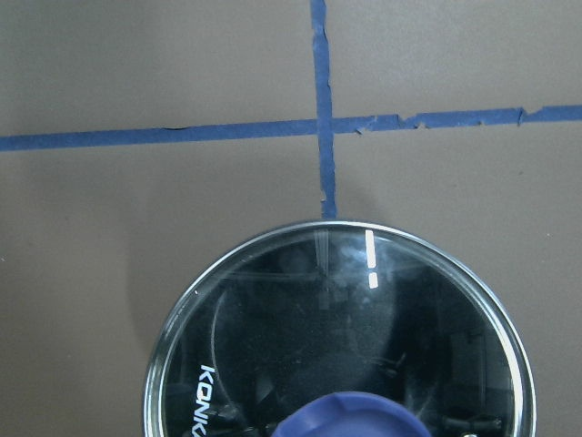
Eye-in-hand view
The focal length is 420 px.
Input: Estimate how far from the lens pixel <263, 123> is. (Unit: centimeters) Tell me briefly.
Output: 27.3 centimeters from the camera.
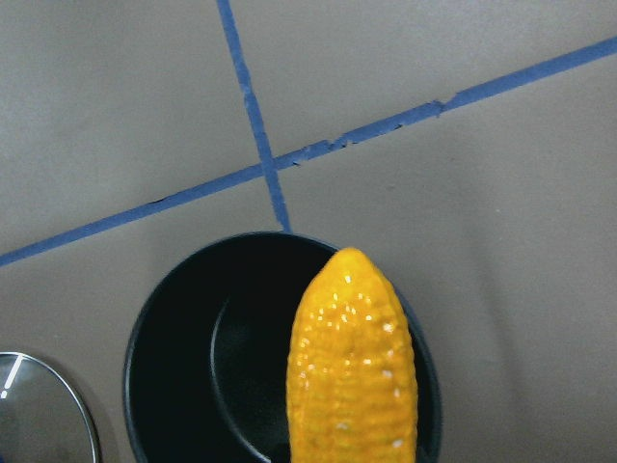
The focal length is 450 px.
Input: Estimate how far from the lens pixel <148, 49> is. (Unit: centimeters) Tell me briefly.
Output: 36.2 centimeters from the camera.
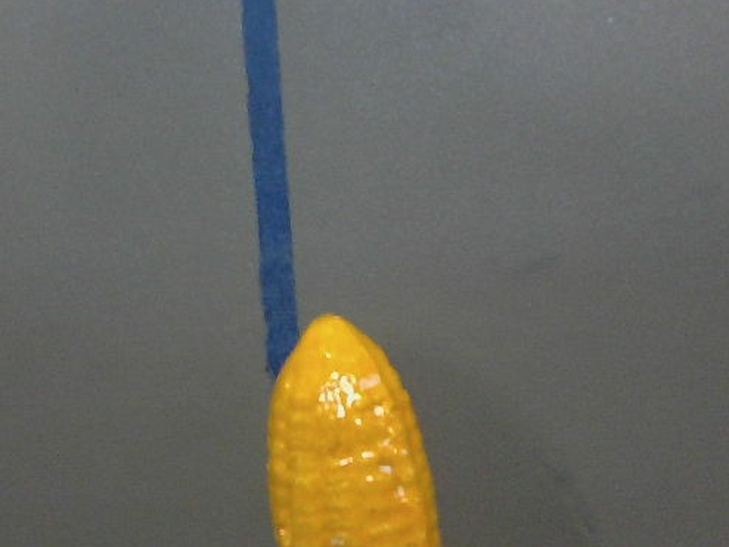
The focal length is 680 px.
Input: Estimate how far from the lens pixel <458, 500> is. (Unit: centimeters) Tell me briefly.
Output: 19.0 centimeters from the camera.
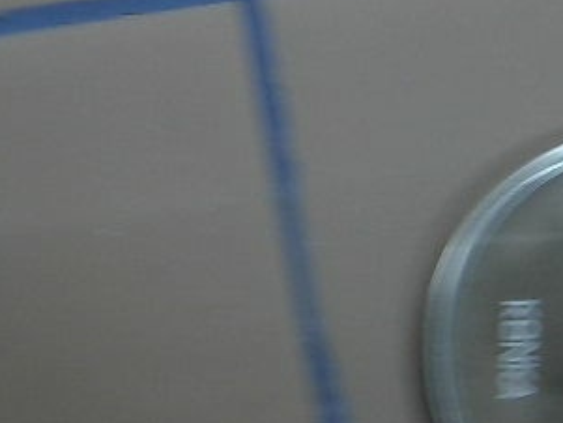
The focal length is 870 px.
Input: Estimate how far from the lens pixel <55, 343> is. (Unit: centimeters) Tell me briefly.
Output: 32.2 centimeters from the camera.
